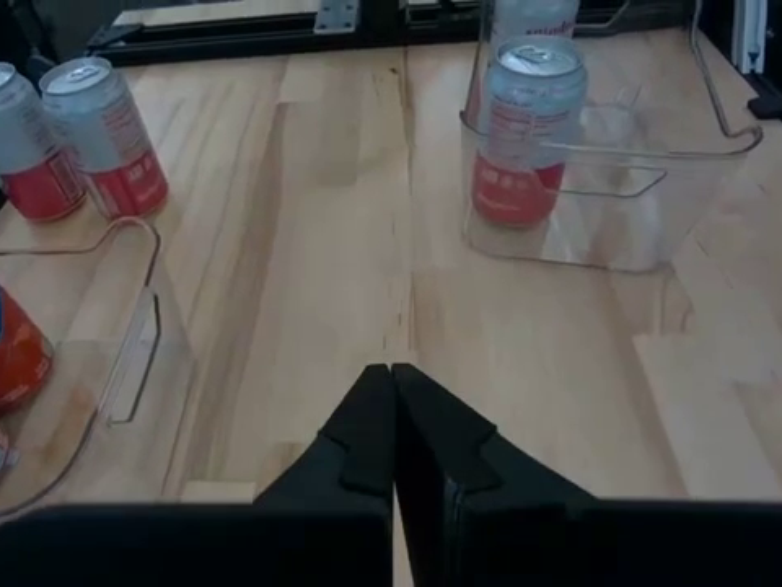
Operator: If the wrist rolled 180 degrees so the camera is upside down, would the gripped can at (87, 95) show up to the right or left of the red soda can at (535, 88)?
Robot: right
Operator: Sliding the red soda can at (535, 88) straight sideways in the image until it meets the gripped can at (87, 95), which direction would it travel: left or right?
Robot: left
